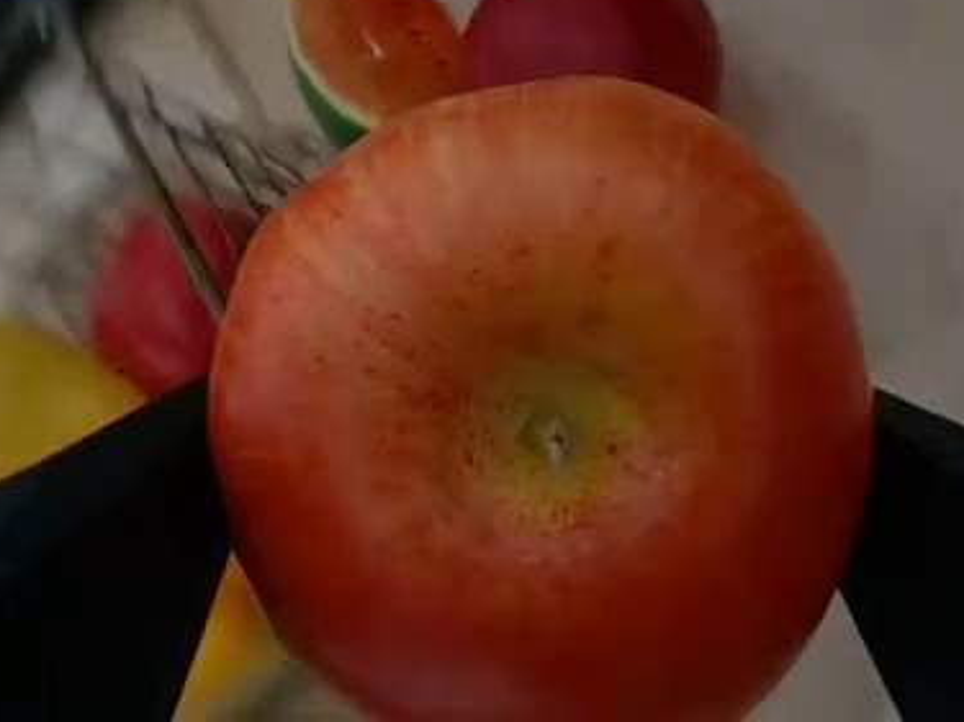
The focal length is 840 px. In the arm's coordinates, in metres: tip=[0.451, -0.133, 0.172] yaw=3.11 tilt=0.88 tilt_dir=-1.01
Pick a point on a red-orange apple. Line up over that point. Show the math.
Red-orange apple: pixel (546, 402)
Going straight down, the gripper lands at: (534, 412)
Error right in the image: about 0.015 m
Error up in the image: about -0.004 m
Image right, in the arm's axes = (cos(yaw), sin(yaw)) = (cos(3.11), sin(3.11)) = (-1.000, 0.032)
Image up, in the arm's axes = (-sin(yaw), cos(yaw)) = (-0.032, -1.000)
Move = error right * image right + error up * image up = 0.015 * (-1.000, 0.032) + (-0.004) * (-0.032, -1.000) = (-0.015, 0.004) m
New position = tip + move = (0.451, -0.133) + (-0.015, 0.004) = (0.436, -0.129) m
Distance to move = sqrt((-0.015)^2 + 0.004^2) = 0.016 m
Lined up to begin with (within 0.02 m)? 0.016 < 0.02, so yes
